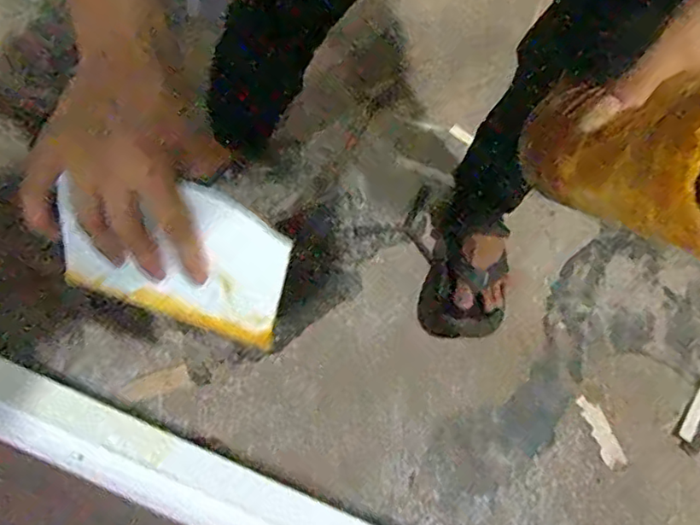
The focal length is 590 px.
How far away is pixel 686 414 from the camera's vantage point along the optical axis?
90.1cm

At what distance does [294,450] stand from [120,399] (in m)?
0.264

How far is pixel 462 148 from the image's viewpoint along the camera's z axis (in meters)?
1.018

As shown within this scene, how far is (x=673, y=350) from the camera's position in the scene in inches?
36.83

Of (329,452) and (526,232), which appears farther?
(526,232)

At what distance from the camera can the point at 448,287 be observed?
87.4 cm

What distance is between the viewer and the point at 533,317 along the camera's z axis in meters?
0.957

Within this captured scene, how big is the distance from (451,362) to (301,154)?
0.427 meters

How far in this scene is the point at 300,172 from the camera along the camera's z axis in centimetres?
100.5

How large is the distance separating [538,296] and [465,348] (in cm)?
15.2

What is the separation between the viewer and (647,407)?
0.912 m

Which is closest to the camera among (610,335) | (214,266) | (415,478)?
(214,266)

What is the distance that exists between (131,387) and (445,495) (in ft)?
1.578

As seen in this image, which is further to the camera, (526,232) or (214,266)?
(526,232)

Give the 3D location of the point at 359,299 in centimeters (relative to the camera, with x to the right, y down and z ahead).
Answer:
(1.5, 5.8, 93.5)

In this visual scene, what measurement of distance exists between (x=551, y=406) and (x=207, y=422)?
51.6 cm

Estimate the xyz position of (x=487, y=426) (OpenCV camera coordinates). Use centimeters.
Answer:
(20.5, 24.6, 89.0)

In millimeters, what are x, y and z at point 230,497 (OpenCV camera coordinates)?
(-71, 139, 347)

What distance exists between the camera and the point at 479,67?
1.080 meters

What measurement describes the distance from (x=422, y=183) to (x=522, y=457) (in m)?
0.455

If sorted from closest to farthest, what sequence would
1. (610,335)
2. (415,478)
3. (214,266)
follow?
(214,266), (415,478), (610,335)

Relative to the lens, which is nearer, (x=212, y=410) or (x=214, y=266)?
(x=214, y=266)

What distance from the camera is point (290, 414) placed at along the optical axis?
2.868ft
